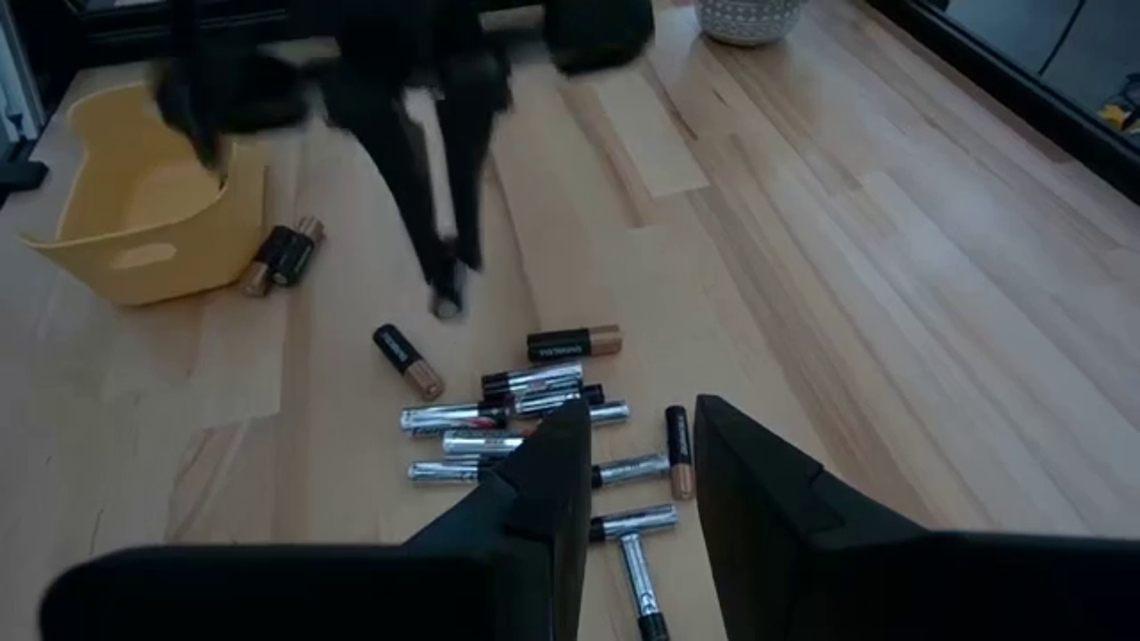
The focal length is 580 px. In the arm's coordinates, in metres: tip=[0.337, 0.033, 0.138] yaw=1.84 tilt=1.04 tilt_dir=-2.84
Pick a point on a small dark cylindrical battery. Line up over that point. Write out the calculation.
Small dark cylindrical battery: pixel (674, 412)
Where the gripper would land: (623, 612)
Offset right in the image ~ 0.027 m
Offset up in the image ~ 0.086 m
Image right, in the arm's axes = (cos(yaw), sin(yaw)) = (cos(1.84), sin(1.84)) = (-0.266, 0.964)
Image up, in the arm's axes = (-sin(yaw), cos(yaw)) = (-0.964, -0.266)
Move = offset right * image right + offset up * image up = 0.027 * (-0.266, 0.964) + 0.086 * (-0.964, -0.266) = (-0.090, 0.003) m
Target = tip + move = (0.337, 0.033) + (-0.090, 0.003) = (0.247, 0.036) m
Length of the move = sqrt((-0.090)**2 + 0.003**2) = 0.090 m
Lined up before the move (within 0.02 m)? 0.090 >= 0.02, so no
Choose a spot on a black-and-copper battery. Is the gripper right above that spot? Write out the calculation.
Black-and-copper battery: pixel (294, 260)
Where the gripper would land: (623, 612)
Offset right in the image ~ -0.182 m
Offset up in the image ~ 0.185 m
Image right, in the arm's axes = (cos(yaw), sin(yaw)) = (cos(1.84), sin(1.84)) = (-0.266, 0.964)
Image up, in the arm's axes = (-sin(yaw), cos(yaw)) = (-0.964, -0.266)
Move = offset right * image right + offset up * image up = -0.182 * (-0.266, 0.964) + 0.185 * (-0.964, -0.266) = (-0.130, -0.225) m
Target = tip + move = (0.337, 0.033) + (-0.130, -0.225) = (0.207, -0.192) m
Length of the move = sqrt((-0.130)**2 + (-0.225)**2) = 0.260 m
Lined up (within 0.02 m)? 0.260 >= 0.02, so no
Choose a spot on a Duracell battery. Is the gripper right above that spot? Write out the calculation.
Duracell battery: pixel (405, 358)
Where the gripper would land: (623, 612)
Offset right in the image ~ -0.103 m
Offset up in the image ~ 0.115 m
Image right, in the arm's axes = (cos(yaw), sin(yaw)) = (cos(1.84), sin(1.84)) = (-0.266, 0.964)
Image up, in the arm's axes = (-sin(yaw), cos(yaw)) = (-0.964, -0.266)
Move = offset right * image right + offset up * image up = -0.103 * (-0.266, 0.964) + 0.115 * (-0.964, -0.266) = (-0.083, -0.130) m
Target = tip + move = (0.337, 0.033) + (-0.083, -0.130) = (0.254, -0.097) m
Length of the move = sqrt((-0.083)**2 + (-0.130)**2) = 0.154 m
Lined up (within 0.02 m)? 0.154 >= 0.02, so no
